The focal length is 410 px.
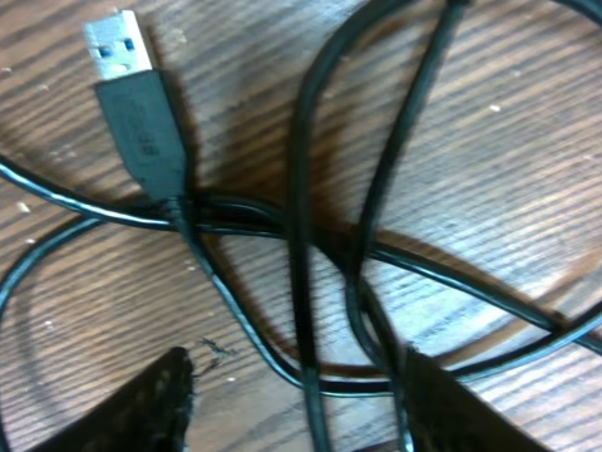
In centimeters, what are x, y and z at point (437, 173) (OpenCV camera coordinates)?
(3.6, -1.4, 10.8)

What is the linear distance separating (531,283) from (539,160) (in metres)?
0.037

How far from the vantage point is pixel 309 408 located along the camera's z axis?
0.133 metres

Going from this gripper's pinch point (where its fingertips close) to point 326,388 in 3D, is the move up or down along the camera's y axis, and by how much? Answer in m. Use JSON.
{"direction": "down", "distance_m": 0.018}

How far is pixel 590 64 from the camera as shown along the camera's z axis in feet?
0.323

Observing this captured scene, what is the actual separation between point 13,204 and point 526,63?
5.54 inches

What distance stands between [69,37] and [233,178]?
5.2 cm

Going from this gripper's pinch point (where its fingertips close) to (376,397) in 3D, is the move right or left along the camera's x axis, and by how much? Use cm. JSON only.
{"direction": "right", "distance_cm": 2.6}

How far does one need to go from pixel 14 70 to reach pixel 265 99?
0.063 meters

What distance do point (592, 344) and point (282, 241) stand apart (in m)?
0.100

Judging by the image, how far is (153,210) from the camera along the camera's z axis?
113 mm

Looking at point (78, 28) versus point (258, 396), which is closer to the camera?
point (78, 28)

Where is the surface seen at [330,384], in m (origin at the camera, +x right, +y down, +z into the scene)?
(0.010, 0.051, 0.132)

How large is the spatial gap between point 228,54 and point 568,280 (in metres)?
0.114

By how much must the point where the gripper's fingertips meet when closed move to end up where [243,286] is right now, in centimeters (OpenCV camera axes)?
(-1.7, -1.6, 2.6)

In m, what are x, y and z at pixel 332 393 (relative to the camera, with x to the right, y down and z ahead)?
(0.010, 0.054, 0.131)

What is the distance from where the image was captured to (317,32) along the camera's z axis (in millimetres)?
97

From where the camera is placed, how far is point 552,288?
120 millimetres

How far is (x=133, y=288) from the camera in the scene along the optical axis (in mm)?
123

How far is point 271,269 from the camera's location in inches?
4.70

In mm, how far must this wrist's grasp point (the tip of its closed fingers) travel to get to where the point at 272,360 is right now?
34

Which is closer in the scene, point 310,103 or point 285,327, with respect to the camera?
point 310,103

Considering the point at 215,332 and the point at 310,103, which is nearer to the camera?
the point at 310,103

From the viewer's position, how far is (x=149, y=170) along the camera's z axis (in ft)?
0.320

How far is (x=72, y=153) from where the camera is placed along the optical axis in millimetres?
109
